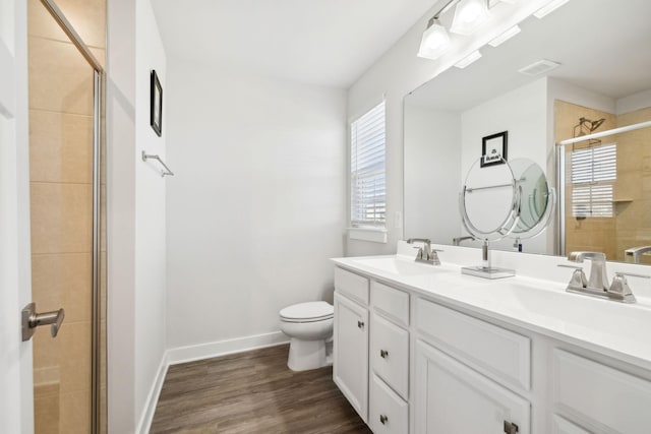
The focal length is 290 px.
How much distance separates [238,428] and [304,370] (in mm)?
668

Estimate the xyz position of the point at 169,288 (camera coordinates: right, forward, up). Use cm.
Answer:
(-126, 233, -58)

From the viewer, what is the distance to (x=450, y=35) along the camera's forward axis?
1.71 meters

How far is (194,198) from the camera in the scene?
2.39 meters

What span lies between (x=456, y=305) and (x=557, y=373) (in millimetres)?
301

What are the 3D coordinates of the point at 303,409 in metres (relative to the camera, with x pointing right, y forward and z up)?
(-0.13, 1.74, -1.16)

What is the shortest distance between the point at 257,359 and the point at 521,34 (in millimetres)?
2698

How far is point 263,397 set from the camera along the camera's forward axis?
1854 millimetres

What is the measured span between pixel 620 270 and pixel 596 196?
280 millimetres

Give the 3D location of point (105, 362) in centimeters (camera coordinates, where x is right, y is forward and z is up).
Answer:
(-105, 137, -69)

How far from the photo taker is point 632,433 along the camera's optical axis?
56 centimetres

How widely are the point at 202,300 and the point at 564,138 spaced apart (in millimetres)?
2574

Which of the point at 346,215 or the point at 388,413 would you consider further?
the point at 346,215

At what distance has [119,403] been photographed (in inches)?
54.9

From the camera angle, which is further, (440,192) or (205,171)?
(205,171)

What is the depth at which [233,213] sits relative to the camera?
8.25 ft

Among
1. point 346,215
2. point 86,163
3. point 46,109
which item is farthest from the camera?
point 346,215

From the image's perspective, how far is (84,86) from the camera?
1.27 metres

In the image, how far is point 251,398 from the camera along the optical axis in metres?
1.85

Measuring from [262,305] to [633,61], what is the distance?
2.66 metres

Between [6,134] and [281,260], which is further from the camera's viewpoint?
[281,260]

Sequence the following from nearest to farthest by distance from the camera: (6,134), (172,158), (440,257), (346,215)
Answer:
1. (6,134)
2. (440,257)
3. (172,158)
4. (346,215)

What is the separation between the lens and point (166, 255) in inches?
90.3
